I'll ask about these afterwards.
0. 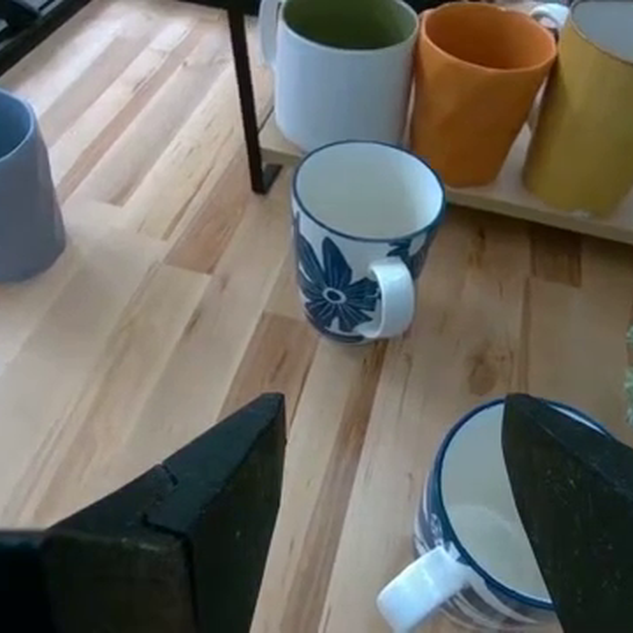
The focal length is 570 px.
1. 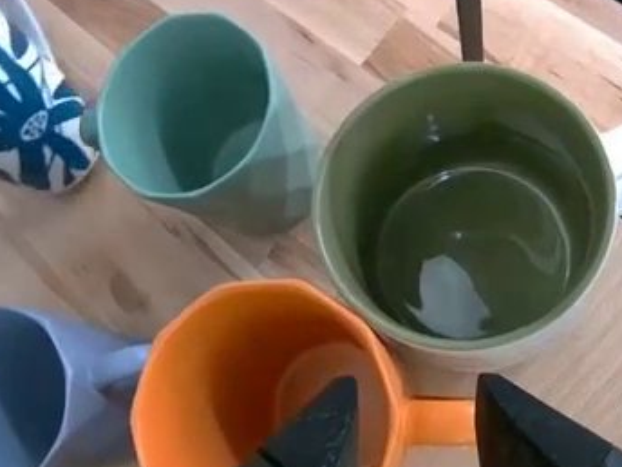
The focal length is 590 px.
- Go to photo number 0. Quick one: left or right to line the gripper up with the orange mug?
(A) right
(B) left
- A
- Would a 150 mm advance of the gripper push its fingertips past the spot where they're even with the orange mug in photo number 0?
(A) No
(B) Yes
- A
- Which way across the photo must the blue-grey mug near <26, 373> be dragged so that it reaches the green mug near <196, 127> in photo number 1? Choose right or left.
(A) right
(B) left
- A
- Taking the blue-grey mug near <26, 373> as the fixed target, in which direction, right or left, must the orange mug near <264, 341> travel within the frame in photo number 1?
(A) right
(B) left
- B
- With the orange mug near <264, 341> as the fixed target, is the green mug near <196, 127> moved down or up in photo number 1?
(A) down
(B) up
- A
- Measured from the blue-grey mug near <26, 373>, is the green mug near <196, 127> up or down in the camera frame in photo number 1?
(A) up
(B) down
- A
